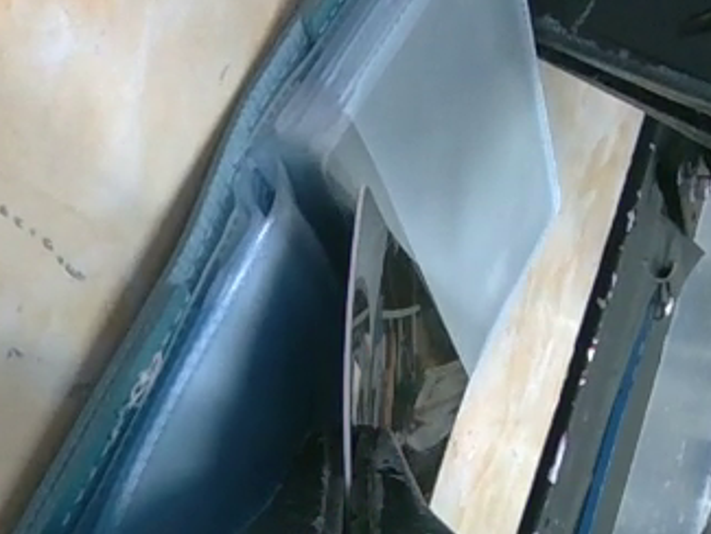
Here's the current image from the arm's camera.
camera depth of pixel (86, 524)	106 mm
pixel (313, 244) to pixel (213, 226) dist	17 mm
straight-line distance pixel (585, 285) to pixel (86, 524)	242 mm
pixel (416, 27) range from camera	145 mm
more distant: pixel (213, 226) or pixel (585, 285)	pixel (585, 285)
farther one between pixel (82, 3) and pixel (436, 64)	pixel (436, 64)
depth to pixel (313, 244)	133 mm
